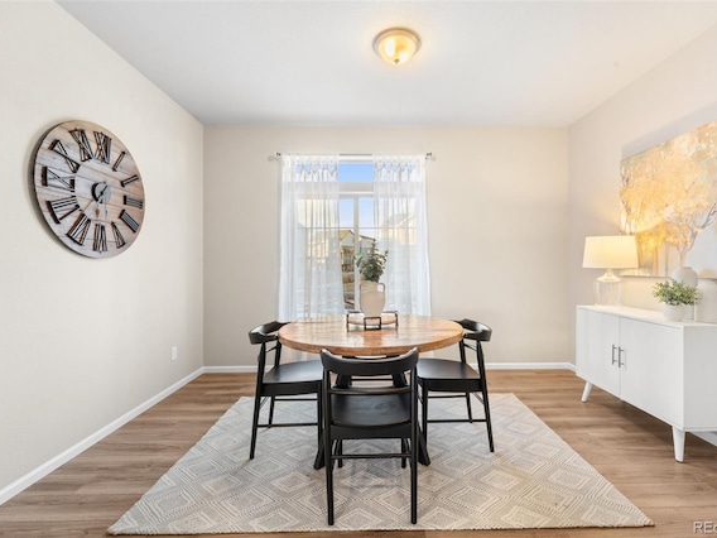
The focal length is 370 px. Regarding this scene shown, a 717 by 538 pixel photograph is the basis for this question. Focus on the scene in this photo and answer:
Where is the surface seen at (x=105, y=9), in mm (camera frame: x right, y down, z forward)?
(-1517, -1558, 2303)

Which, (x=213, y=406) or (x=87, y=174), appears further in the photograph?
(x=213, y=406)

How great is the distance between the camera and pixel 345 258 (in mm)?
4113

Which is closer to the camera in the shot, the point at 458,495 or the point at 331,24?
the point at 458,495

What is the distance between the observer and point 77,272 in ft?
7.95

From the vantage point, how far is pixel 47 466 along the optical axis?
85.4 inches

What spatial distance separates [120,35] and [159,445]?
274 centimetres

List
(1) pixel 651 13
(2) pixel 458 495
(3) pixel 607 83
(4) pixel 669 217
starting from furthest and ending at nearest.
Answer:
(3) pixel 607 83, (4) pixel 669 217, (1) pixel 651 13, (2) pixel 458 495

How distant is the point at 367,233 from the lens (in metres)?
4.11

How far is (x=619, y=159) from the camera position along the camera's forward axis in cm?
331

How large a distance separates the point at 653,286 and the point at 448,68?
7.67 ft

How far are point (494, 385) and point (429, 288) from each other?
3.83 feet

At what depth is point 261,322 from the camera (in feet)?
13.6

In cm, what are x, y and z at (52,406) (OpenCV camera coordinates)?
(-176, 79, 222)

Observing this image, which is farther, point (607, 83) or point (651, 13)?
point (607, 83)

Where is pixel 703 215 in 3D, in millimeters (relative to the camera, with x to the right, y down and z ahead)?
(2270, -352, 2381)

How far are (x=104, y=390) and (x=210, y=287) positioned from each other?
1684 millimetres

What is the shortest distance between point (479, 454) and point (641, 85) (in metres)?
3.17

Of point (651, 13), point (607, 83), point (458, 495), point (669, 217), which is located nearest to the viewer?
point (458, 495)

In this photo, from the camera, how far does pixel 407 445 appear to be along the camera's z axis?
2.16 metres

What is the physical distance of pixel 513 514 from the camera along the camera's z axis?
5.68 ft

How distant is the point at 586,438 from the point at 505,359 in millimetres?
1713

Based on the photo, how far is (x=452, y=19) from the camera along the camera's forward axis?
232 cm
